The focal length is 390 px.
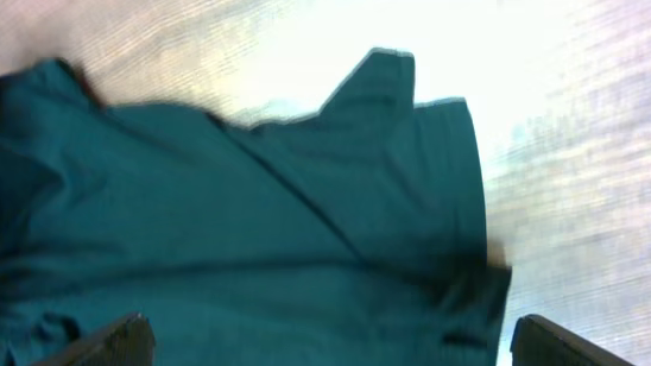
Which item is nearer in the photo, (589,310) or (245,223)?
(589,310)

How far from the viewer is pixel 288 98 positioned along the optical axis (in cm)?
33.5

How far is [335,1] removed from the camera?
32.3 centimetres

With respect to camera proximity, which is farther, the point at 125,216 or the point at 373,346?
the point at 125,216

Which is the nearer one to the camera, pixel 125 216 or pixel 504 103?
pixel 504 103

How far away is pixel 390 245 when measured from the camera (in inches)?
12.37

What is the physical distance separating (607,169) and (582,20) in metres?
0.109

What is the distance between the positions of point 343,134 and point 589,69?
186mm

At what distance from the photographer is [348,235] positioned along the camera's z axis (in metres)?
0.323

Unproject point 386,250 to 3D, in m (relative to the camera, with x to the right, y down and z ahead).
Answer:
(0.050, 0.055, 0.315)

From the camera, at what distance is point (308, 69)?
1.082 feet

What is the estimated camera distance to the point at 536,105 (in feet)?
0.932

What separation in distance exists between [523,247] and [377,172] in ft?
0.412

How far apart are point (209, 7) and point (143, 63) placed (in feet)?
0.279

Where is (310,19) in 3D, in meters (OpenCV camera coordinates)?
(-0.012, -0.138, 0.329)

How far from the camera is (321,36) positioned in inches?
12.85

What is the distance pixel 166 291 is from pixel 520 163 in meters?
0.325

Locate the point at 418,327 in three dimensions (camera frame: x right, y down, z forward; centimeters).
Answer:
(7.6, 11.7, 30.7)

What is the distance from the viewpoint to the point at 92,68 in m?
0.388

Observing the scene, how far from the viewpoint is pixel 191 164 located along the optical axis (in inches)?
13.96

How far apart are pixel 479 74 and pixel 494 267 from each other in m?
0.150
